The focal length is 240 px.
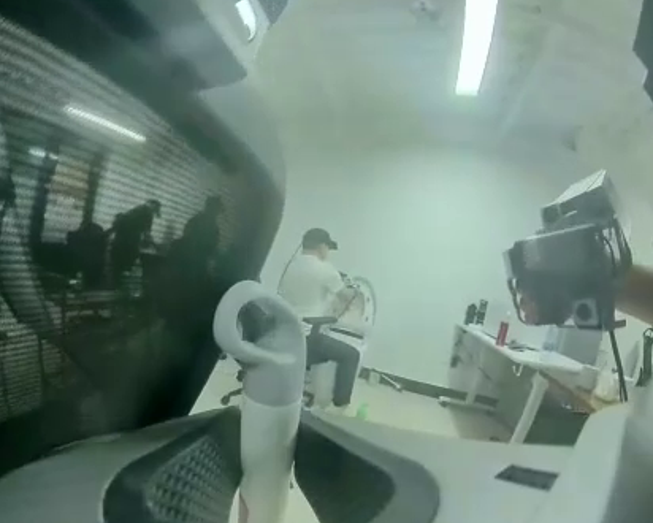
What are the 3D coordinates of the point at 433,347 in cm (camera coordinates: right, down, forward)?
(104.9, 79.7, 221.1)

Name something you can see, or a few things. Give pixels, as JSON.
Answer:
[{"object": "white broom handle", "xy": [260, 346]}]

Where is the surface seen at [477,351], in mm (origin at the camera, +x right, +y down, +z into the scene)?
(1438, 786, 2067)

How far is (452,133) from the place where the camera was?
2340mm

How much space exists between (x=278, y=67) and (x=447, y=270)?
99.46 inches

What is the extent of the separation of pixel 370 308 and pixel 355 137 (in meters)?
1.844

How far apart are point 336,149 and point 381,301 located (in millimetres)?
1709

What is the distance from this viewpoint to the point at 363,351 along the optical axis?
1.912m

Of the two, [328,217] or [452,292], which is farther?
[328,217]

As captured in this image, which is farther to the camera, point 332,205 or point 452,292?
point 332,205

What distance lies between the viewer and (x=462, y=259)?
2.231 metres

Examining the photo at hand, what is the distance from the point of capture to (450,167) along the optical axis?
91.56 inches

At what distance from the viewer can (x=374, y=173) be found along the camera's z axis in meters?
2.509

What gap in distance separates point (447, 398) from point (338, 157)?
2.672m

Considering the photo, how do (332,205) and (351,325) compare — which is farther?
(332,205)

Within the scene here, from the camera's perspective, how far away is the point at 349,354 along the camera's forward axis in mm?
1646

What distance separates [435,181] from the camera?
7.718 feet

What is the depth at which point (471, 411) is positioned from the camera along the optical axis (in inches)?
76.65
